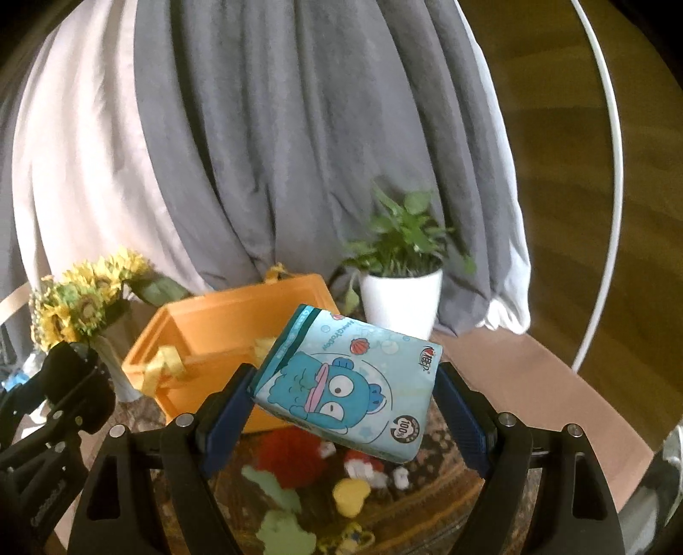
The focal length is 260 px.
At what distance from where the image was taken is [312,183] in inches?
16.64

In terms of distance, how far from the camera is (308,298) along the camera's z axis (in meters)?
0.444

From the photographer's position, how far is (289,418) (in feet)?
0.300

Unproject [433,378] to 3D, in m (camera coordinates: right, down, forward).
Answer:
(0.035, 0.034, 0.098)

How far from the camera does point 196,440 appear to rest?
62 mm

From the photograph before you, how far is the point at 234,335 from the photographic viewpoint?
0.435 meters

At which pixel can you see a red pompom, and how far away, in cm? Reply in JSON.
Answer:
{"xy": [290, 457], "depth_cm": 21.8}

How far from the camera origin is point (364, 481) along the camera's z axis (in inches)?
8.07

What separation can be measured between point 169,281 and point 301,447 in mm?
400

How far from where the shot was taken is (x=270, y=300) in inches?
16.92

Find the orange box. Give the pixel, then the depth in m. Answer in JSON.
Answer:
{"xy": [205, 325], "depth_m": 0.414}

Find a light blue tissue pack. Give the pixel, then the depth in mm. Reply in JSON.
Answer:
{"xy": [350, 384], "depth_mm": 97}

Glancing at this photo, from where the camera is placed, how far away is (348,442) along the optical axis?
8.5 cm

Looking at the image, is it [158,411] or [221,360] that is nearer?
[221,360]

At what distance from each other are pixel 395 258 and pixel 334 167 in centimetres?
24.0

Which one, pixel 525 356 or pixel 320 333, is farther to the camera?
pixel 525 356

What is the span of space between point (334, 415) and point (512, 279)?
0.497m

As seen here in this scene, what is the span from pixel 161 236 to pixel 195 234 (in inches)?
3.84

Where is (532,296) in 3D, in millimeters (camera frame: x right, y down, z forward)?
(370, 6, 426)

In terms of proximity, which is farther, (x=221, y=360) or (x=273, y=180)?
(x=273, y=180)
